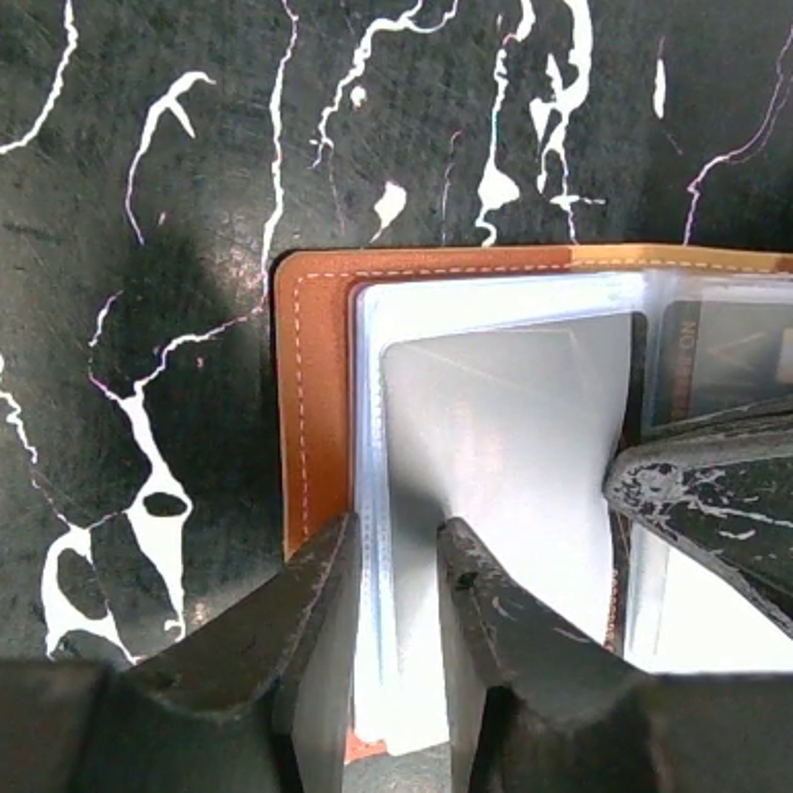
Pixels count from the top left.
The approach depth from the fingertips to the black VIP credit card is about 31 millimeters.
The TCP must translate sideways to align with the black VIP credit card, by 64 millimeters to the right.
